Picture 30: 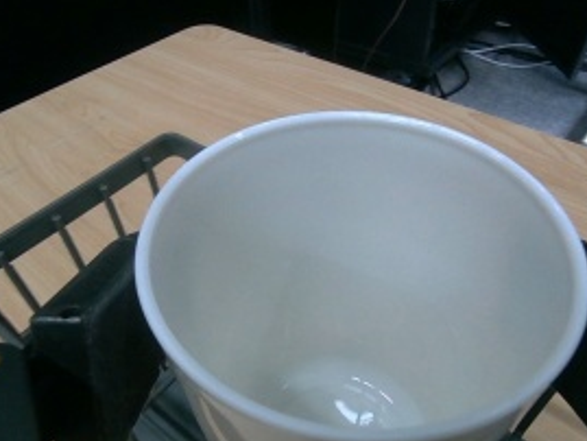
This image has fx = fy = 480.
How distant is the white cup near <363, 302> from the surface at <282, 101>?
12.1 inches
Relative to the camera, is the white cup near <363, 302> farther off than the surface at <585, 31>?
no
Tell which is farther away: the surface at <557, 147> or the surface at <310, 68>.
the surface at <310, 68>
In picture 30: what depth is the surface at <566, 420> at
7.9 inches
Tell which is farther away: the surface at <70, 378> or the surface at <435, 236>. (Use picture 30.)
the surface at <435, 236>
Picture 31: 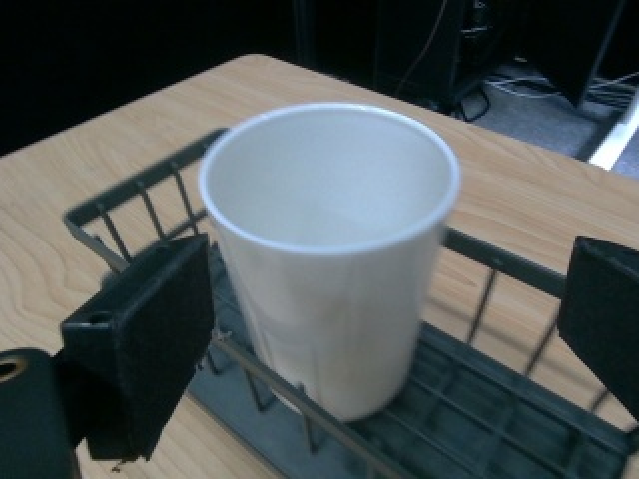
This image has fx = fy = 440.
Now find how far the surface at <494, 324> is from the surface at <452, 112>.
62.4 inches
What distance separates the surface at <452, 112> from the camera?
66.2 inches
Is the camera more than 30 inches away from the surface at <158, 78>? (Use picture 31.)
yes
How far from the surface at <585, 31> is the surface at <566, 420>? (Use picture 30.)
59.6 inches
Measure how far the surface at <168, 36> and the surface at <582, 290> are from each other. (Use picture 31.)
44.8 inches
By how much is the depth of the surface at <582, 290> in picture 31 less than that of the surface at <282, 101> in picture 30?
12.6 inches
